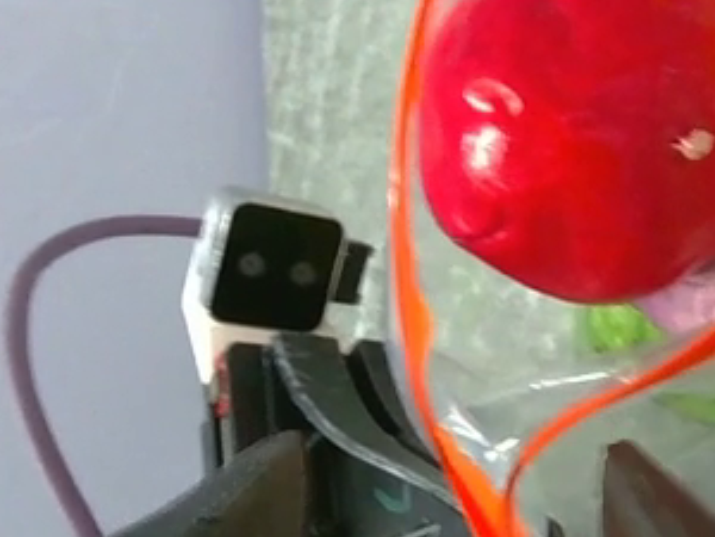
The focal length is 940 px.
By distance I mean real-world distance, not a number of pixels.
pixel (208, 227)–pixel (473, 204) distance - 14.7 centimetres
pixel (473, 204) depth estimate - 18.3 centimetres
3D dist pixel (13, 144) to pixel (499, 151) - 54.4 centimetres
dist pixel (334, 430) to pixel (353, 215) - 36.0 centimetres
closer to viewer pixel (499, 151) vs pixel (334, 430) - pixel (499, 151)
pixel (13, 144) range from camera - 65.5 centimetres
